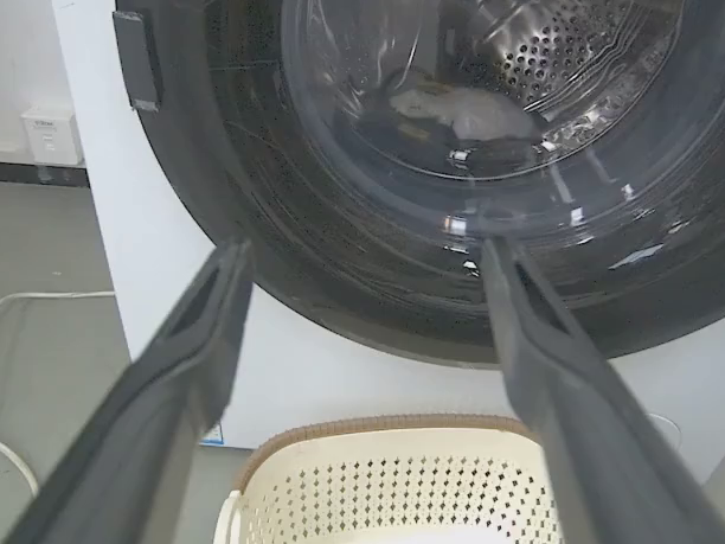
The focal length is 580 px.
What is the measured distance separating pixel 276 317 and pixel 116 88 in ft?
0.76

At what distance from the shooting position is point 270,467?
0.51 meters

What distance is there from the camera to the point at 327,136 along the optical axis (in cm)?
43.3

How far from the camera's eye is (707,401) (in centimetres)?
55.4

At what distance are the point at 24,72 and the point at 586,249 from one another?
996mm

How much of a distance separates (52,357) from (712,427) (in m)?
0.79

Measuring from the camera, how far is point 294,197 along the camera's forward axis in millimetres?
424

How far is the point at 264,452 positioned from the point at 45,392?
1.294 feet

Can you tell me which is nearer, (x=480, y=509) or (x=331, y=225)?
(x=331, y=225)

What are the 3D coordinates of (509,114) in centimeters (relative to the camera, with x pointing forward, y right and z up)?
(42.7, 11.0, 11.8)

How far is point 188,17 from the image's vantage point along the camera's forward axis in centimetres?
34.6

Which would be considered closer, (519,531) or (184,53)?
(184,53)

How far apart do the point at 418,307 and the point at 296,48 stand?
8.44 inches

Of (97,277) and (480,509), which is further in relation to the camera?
(97,277)

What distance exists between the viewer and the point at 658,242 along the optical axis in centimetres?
41.1

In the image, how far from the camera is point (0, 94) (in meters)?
1.01

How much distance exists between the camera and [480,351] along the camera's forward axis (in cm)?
47.3

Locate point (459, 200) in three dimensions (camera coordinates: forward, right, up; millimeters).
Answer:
(464, 77, 57)

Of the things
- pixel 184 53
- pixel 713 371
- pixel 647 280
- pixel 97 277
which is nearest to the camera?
pixel 184 53

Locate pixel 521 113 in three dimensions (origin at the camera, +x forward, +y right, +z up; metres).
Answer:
(0.425, 0.119, 0.119)

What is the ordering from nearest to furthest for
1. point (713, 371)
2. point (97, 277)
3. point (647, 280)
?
1. point (647, 280)
2. point (713, 371)
3. point (97, 277)

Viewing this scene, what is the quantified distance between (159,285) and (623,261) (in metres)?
0.38

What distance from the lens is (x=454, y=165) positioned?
1.483 feet
